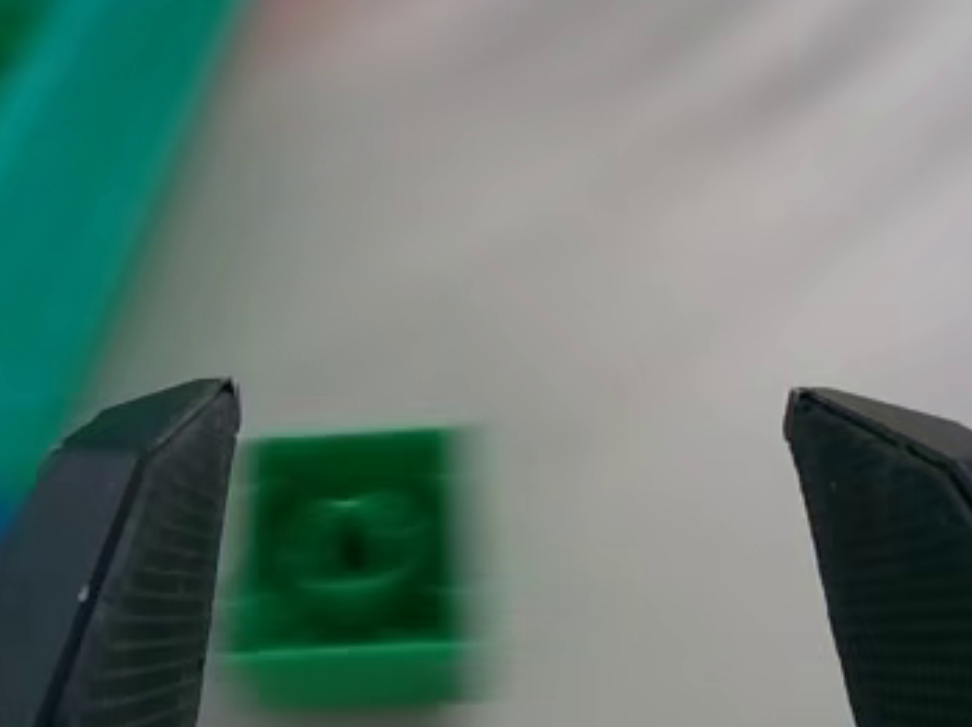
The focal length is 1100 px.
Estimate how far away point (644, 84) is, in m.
0.21
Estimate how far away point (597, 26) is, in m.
0.23
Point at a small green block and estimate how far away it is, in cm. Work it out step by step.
Location: (346, 614)
Edges: (239, 577), (459, 566)
Span in pixels = √((459 - 239)² + (577 - 566)²) = 220 px
Actual span ≈ 3.0 cm
Depth = focal length · actual span / span in pixels = 1100 · 3.0 / 220 = 15.0 cm
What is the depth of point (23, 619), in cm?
6.4
